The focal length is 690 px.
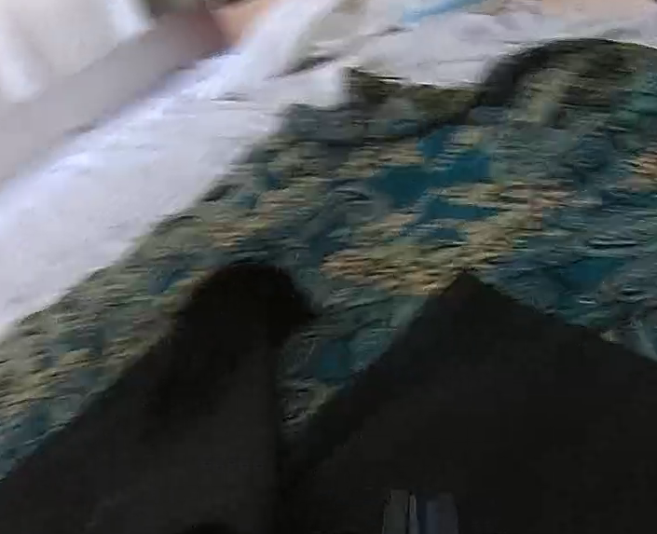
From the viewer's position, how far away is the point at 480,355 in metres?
0.254

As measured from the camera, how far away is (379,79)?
58.5 cm

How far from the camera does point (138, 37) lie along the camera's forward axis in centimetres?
168.3

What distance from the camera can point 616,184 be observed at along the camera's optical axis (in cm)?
31.4

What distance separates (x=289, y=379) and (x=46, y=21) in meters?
1.589

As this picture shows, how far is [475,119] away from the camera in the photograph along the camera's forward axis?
458 mm

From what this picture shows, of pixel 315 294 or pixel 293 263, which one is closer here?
pixel 315 294

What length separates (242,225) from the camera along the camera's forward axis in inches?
19.91

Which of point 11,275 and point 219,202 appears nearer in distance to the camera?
point 219,202

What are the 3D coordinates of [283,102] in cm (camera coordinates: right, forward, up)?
(-5.4, 78.6, 19.0)

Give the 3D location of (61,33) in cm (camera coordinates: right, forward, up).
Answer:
(-68.0, 159.3, 59.3)

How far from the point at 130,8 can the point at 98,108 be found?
0.269 meters

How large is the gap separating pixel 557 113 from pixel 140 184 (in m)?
0.523

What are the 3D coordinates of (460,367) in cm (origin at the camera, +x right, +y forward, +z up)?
(4.9, 25.4, -3.7)

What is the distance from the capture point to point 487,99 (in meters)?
0.471

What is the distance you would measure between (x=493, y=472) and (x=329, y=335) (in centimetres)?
13.3

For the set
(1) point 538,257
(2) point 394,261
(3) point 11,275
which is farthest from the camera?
(3) point 11,275

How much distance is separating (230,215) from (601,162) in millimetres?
295

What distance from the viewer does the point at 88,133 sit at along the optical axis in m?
1.517

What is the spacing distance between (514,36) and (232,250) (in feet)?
1.181

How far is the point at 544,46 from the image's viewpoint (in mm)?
451

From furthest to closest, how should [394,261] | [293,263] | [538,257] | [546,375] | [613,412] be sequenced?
[293,263], [394,261], [538,257], [546,375], [613,412]

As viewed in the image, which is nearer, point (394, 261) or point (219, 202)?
point (394, 261)
